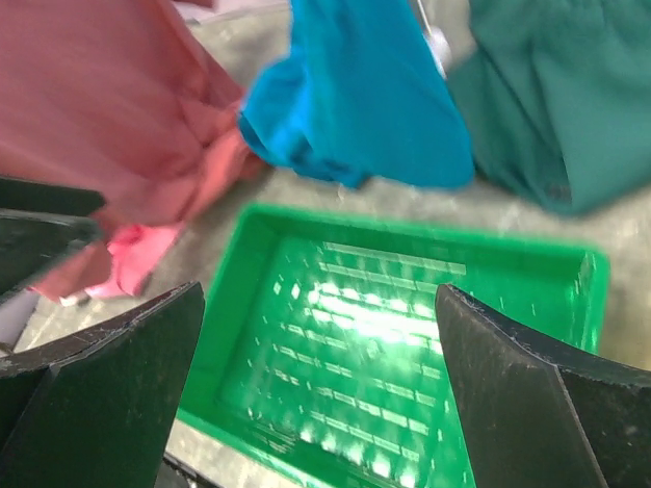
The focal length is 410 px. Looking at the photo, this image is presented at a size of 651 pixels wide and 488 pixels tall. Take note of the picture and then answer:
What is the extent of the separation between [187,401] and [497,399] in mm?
413

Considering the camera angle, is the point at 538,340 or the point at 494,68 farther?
the point at 494,68

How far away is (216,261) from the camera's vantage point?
0.559 metres

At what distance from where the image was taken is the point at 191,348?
14.0 cm

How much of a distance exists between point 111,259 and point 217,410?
0.223 m

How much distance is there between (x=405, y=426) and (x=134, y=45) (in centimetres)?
56.8

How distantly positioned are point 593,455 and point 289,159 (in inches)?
17.66

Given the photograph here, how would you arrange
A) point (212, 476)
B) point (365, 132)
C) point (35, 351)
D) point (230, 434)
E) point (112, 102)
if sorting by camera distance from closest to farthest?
point (35, 351) → point (365, 132) → point (230, 434) → point (212, 476) → point (112, 102)

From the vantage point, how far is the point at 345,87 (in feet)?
1.007

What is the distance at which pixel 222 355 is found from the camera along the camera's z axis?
1.559ft

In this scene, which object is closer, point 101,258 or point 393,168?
point 393,168

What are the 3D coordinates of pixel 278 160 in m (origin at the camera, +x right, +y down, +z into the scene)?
(-0.058, -0.102, 0.504)

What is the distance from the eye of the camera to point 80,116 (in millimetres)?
467

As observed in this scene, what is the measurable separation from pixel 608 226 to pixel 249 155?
1.358 ft

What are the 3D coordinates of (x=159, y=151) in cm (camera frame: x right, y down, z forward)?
(-23.2, -13.0, 57.3)

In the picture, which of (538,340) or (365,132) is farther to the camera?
(365,132)

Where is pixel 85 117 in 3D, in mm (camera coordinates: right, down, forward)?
(-278, -147, 473)

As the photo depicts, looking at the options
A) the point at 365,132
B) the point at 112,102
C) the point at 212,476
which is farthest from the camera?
the point at 112,102

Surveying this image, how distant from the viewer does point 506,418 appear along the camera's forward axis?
0.089 meters

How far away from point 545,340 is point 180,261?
56.2 centimetres

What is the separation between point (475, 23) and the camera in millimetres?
519

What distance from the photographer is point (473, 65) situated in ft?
1.611

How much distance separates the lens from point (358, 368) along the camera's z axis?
41.4 cm
